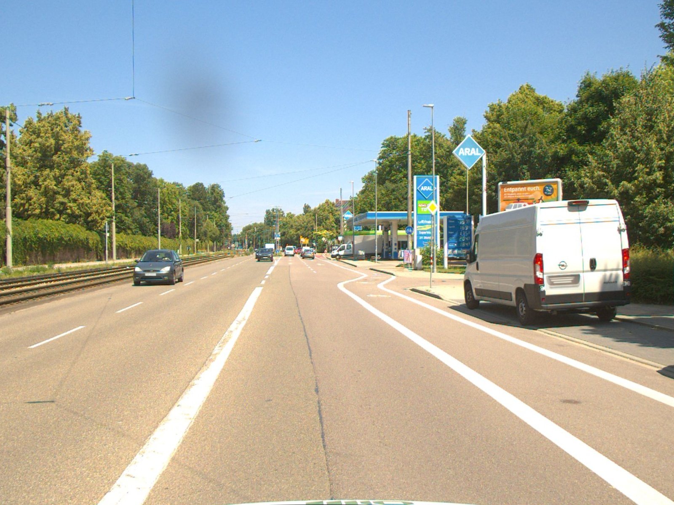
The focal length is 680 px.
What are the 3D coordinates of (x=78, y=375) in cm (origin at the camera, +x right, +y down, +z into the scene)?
(-318, 144, 832)

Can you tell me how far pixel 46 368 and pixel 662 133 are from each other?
26321 mm

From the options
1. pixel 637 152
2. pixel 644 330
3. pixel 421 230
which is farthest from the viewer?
pixel 421 230

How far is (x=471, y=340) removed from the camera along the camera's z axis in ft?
38.0

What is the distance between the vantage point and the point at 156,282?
2975cm

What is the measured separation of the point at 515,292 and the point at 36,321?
1065 centimetres

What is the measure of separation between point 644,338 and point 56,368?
939 cm

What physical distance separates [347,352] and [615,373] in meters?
3.59

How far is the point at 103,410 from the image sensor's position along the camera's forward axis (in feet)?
21.0

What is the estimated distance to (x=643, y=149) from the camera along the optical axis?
2758cm

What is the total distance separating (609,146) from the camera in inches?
1162

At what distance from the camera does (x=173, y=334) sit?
39.5 ft

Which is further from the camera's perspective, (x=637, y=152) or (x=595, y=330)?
(x=637, y=152)

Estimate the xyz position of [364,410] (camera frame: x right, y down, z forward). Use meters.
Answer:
(0.26, 1.43, 6.48)

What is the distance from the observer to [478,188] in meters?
43.0

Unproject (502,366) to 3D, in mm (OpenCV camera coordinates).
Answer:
(2173, 1433, 8992)

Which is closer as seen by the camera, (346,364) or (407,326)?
(346,364)

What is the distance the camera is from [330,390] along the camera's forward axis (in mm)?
7260

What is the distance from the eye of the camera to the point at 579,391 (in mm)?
7550

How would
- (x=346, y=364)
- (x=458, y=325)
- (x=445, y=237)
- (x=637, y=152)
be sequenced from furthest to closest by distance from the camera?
(x=445, y=237) → (x=637, y=152) → (x=458, y=325) → (x=346, y=364)

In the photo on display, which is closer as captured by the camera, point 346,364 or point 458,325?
point 346,364

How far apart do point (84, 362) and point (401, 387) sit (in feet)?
14.8

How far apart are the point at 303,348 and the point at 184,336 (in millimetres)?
2578
